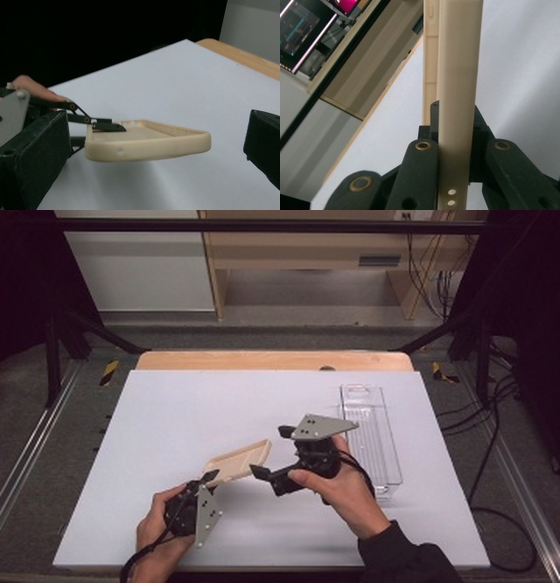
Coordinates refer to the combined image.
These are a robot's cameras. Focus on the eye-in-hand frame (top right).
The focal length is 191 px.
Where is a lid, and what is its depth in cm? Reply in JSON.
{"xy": [458, 88], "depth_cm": 6.6}
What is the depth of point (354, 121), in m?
1.420
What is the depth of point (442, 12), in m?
0.061
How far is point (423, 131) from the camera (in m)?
0.094
